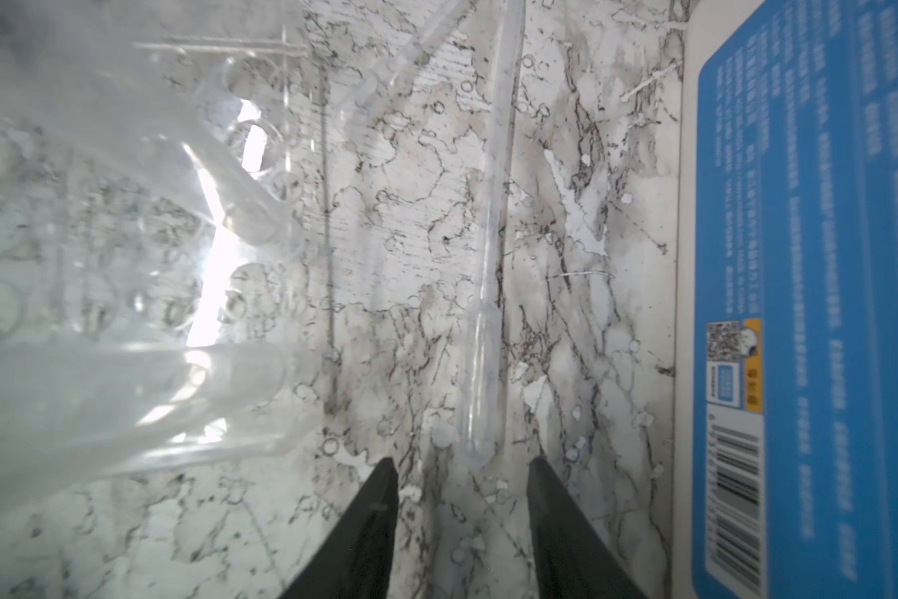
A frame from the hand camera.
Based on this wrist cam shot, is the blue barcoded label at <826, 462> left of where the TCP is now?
No
